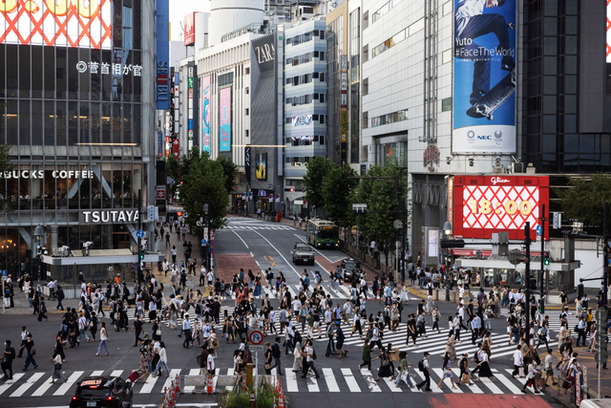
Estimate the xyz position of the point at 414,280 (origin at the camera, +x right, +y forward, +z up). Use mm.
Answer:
(8906, 62688, -6222)

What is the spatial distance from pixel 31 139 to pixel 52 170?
3.09 m

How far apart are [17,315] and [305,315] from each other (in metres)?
17.6

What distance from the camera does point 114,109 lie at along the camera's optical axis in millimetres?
65750

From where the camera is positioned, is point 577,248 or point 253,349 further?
point 577,248

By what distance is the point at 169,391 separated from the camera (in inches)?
979

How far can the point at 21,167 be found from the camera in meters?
63.0

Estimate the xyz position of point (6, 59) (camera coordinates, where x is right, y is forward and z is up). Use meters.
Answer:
(-24.48, 62.94, 11.79)

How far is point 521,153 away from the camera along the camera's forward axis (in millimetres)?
65250

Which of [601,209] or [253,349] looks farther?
[601,209]

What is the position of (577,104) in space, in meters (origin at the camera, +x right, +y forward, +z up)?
(22.34, 63.28, 8.17)

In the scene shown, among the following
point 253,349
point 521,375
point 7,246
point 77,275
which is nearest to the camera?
point 521,375

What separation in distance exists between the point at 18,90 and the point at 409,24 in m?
38.8

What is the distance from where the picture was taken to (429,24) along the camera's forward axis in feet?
237

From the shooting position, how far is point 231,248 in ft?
260

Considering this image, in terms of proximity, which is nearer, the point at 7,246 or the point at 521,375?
the point at 521,375

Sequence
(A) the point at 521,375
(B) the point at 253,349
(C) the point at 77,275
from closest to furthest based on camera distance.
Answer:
(A) the point at 521,375 < (B) the point at 253,349 < (C) the point at 77,275

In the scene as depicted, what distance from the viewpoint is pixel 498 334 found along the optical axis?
40.5 m

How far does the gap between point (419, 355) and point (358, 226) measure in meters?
39.3

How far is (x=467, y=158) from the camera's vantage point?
217 ft

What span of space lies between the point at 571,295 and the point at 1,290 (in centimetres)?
3896

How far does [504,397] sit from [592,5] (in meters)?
44.7

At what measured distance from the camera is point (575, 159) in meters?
63.5
